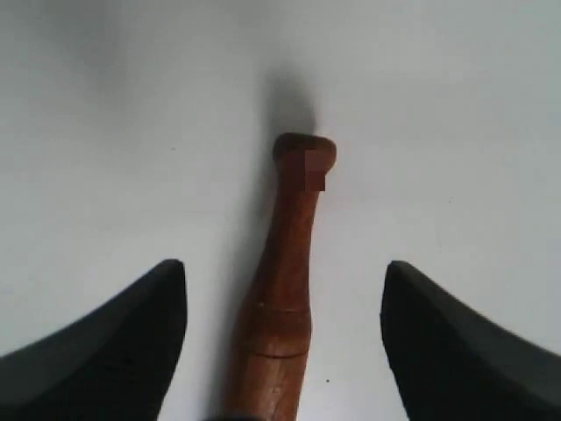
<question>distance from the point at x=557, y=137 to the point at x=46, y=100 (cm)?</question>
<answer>around 22.5 centimetres</answer>
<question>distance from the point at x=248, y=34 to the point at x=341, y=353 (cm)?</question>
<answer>around 14.3 centimetres</answer>
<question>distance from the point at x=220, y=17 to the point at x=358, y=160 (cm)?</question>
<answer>around 8.1 centimetres</answer>
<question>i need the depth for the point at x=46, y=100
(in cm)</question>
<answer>around 15.5 centimetres</answer>
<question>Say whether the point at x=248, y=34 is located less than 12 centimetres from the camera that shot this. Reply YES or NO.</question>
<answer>NO</answer>
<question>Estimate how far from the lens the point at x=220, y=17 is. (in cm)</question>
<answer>around 16.7 centimetres</answer>
